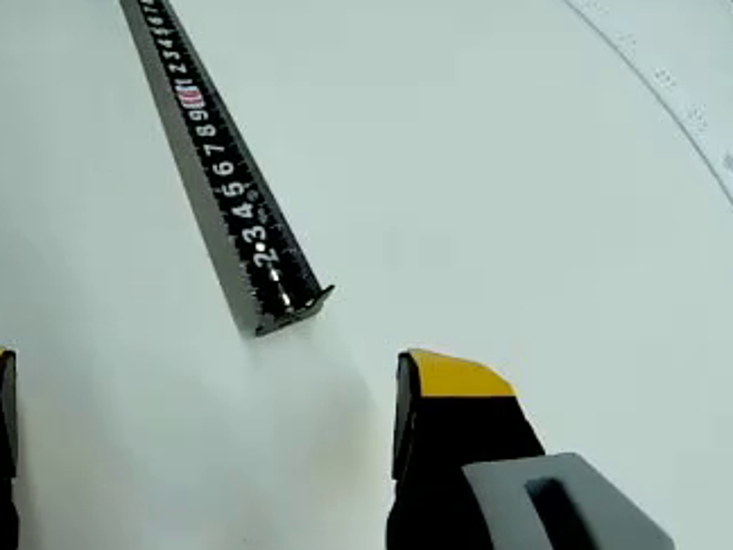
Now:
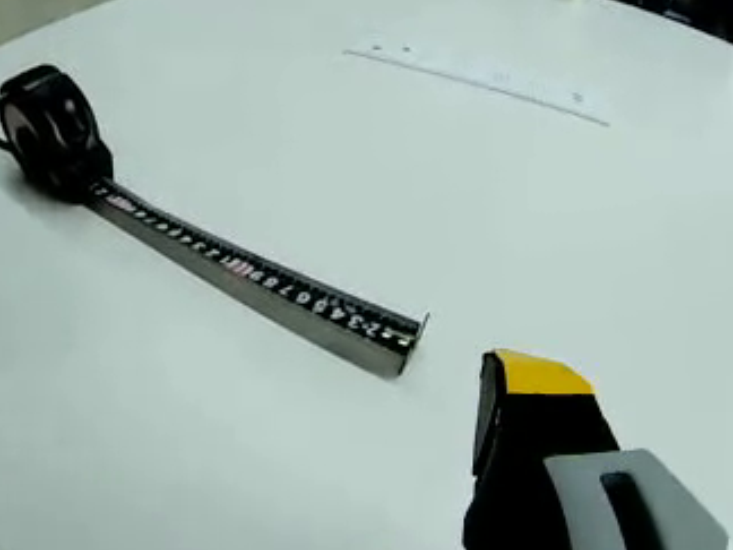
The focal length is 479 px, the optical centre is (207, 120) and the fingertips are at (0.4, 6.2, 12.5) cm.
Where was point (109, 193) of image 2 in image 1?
out of view
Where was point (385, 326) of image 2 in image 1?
[282, 265]
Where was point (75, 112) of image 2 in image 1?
out of view
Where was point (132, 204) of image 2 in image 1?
out of view
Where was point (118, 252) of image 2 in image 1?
[106, 27]
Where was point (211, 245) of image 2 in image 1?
[184, 60]
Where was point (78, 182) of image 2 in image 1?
out of view
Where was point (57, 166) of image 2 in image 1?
out of view
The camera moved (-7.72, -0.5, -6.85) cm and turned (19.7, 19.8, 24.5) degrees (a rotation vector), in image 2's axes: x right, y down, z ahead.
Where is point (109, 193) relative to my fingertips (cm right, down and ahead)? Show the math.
In image 1: out of view, so can't triangulate
Depth ≈ 31.2 cm
Right of the camera ≈ -6.5 cm
Down from the camera ≈ 4.9 cm
From the fingertips = (right, down, depth) − fingertips = (-6.5, 4.9, 31.2) − (0.4, 6.2, 12.5) = (-6.9, -1.3, 18.7) cm
If I closed now, would that point be between the fingertips? no
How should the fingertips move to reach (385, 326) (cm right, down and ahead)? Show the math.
In image 1: (282, 265)
Lens distortion: too large to triangulate
Depth ≈ 19.6 cm
Right of the camera ≈ 8.2 cm
Down from the camera ≈ 9.5 cm
From the fingertips = (right, down, depth) − fingertips = (8.2, 9.5, 19.6) − (0.4, 6.2, 12.5) = (7.8, 3.3, 7.1) cm
If I closed now, would that point be between the fingertips? no
